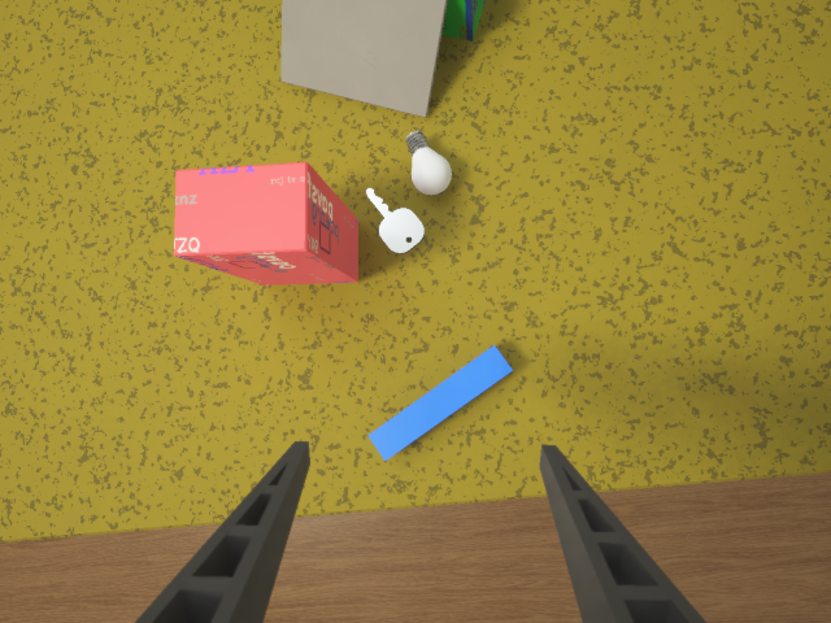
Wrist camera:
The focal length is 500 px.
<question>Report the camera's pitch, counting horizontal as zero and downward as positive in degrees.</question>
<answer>82°</answer>
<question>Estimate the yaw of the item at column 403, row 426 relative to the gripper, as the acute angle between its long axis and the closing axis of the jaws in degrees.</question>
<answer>36°</answer>
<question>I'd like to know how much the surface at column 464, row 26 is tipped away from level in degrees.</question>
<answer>90°</answer>
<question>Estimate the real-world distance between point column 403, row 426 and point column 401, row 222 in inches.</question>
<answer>4.8 inches</answer>
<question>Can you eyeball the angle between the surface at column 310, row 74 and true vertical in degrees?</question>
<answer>53°</answer>
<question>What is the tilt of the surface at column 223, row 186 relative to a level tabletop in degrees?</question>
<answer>0°</answer>
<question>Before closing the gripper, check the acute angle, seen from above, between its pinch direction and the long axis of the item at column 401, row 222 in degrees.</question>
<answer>52°</answer>
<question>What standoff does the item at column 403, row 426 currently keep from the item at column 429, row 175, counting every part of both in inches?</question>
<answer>3.8 inches</answer>
